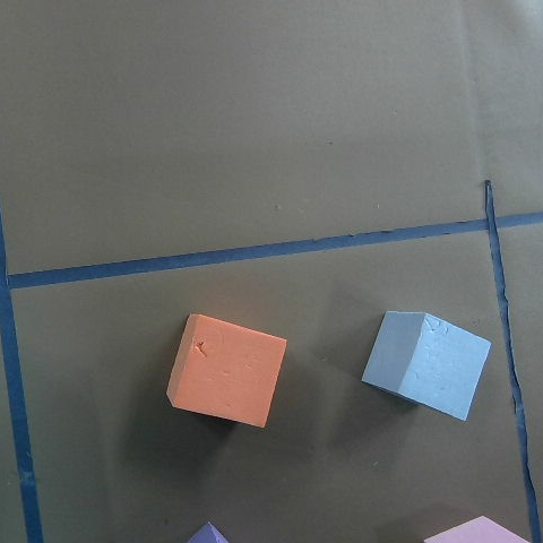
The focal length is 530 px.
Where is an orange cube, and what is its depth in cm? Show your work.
Position in the image: (225, 370)
Edges: (214, 416), (237, 326)
Size in pixels = √((237 - 214)² + (416 - 326)²) = 93 px
True size ≈ 5.9 cm
Depth = focal length · true size / size in pixels = 530 · 5.9 / 93 = 33.6 cm
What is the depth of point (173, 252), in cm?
39.3
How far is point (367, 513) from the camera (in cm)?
42.1
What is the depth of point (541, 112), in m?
0.48
